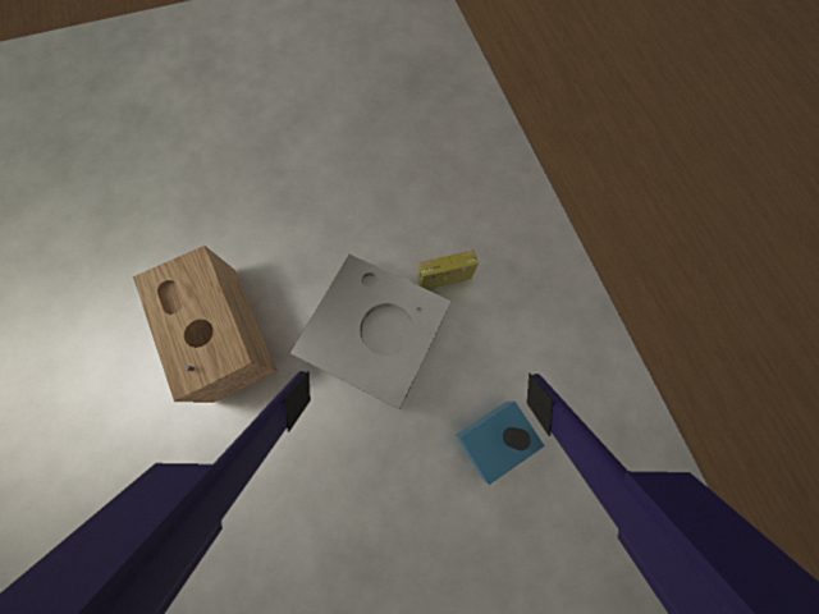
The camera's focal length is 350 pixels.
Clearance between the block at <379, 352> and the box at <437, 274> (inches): 0.3 inches
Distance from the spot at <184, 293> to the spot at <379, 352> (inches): 7.4 inches
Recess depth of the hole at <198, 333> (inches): 0.8 inches
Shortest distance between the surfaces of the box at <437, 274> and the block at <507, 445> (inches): 5.4 inches
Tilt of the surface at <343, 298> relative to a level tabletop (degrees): 0°
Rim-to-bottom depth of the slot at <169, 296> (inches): 0.3 inches
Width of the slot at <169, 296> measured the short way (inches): 0.7 inches
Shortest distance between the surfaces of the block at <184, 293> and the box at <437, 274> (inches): 6.9 inches
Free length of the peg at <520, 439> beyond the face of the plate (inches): 0.9 inches
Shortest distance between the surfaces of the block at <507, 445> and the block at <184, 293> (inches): 7.6 inches
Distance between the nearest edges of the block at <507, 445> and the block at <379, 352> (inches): 2.4 inches
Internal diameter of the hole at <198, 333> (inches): 1.0 inches
